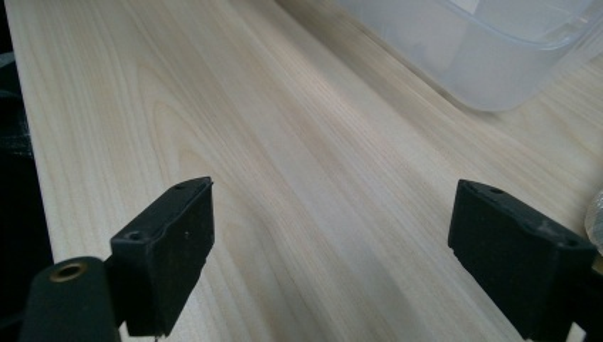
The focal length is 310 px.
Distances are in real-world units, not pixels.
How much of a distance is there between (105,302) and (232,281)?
0.264ft

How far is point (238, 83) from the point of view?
190 mm

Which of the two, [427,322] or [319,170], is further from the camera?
[319,170]

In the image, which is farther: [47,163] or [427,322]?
[47,163]

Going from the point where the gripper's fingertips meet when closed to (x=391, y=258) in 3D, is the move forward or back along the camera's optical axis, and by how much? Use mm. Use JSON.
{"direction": "forward", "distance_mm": 20}

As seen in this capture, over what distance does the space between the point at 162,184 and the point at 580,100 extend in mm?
236

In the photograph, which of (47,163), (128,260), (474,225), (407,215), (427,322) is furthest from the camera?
(47,163)

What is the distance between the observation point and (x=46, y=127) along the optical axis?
17.6cm

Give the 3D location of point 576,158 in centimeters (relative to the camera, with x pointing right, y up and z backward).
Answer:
(14.1, 0.7, -15.6)

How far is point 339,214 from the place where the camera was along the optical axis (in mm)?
143

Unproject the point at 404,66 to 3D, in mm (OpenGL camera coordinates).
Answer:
(66, 67, -194)

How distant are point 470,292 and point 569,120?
12.0cm

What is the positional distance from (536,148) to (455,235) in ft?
0.346

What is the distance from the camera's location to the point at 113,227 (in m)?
0.143

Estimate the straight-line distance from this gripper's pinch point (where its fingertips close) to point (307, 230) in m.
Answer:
0.033

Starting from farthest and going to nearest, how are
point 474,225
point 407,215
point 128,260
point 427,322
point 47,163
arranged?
1. point 47,163
2. point 407,215
3. point 427,322
4. point 474,225
5. point 128,260

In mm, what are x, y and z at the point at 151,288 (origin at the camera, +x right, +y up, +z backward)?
(-29, -23, -60)

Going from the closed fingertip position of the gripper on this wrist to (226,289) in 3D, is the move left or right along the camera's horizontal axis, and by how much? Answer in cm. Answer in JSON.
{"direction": "left", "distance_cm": 3.9}

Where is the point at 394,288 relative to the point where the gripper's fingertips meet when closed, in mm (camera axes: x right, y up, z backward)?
(30, -39, -13)

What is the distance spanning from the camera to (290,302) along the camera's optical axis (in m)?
0.124

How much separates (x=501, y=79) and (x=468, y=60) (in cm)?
1.7

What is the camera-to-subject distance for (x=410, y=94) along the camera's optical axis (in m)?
0.182

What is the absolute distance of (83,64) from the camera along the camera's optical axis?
204 mm

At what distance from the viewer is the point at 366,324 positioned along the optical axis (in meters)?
0.119

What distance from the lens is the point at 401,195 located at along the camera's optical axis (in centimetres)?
14.7

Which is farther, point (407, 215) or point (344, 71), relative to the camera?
point (344, 71)

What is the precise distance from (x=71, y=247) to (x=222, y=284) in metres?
0.073
